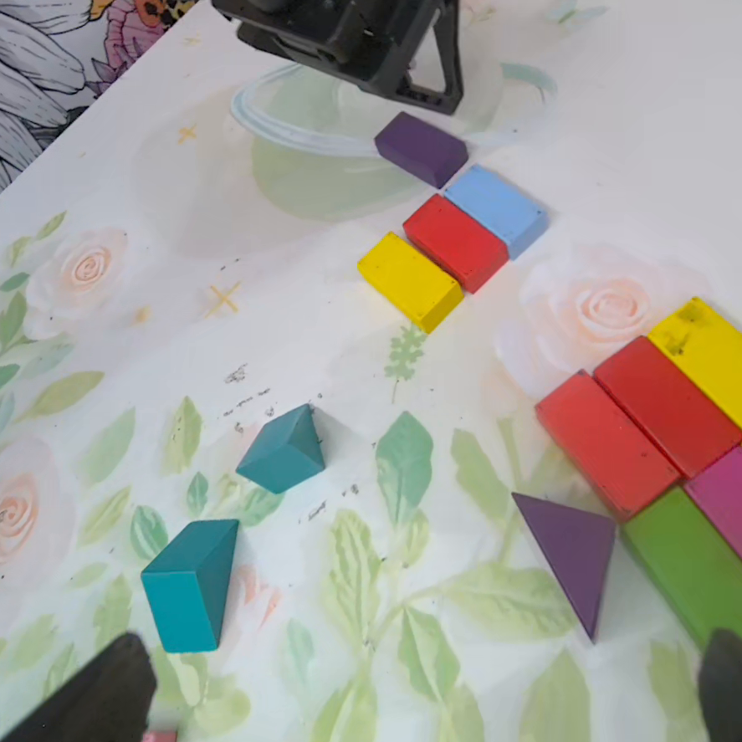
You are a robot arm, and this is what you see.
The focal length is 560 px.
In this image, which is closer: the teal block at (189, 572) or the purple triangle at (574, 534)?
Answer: The purple triangle is nearer.
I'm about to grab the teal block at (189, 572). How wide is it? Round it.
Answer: It's about 4 cm across.
